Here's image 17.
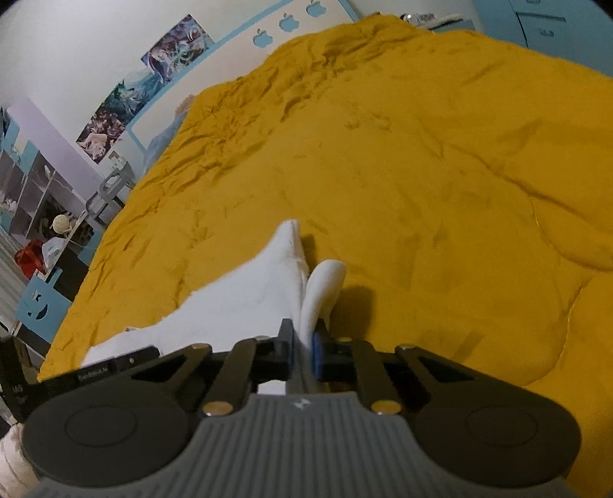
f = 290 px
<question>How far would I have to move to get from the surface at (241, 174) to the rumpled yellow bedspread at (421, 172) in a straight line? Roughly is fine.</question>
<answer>14 inches</answer>
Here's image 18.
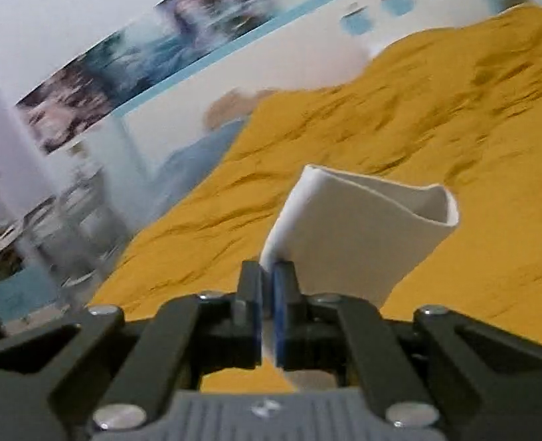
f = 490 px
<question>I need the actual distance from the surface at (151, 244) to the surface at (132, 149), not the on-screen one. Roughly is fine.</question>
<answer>35 inches</answer>
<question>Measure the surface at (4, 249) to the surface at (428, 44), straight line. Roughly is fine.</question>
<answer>74 inches</answer>
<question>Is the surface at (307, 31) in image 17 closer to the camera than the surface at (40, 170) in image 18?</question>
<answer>yes</answer>
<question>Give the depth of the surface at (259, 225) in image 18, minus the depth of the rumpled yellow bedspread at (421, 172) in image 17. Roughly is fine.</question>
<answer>41 inches</answer>
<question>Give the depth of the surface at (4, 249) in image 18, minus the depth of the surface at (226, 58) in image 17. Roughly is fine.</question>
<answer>27 inches</answer>
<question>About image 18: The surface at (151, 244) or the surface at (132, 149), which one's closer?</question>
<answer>the surface at (151, 244)</answer>
